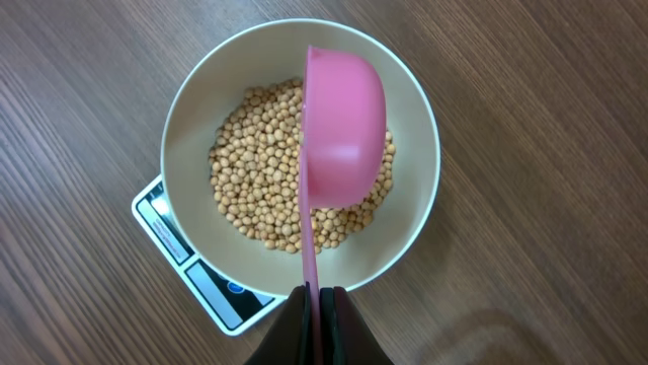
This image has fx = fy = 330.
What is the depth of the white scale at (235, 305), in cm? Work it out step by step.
True size ≈ 15.2 cm
Edges: (135, 197), (257, 320)
Size in the image = √((257 − 135)² + (320 − 197)²) = 173 px
Depth = focal length × true size ÷ size in the image = 330 × 15.2 ÷ 173 = 29.0 cm
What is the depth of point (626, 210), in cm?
28.4
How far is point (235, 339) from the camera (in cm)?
29.8
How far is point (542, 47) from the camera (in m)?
0.290
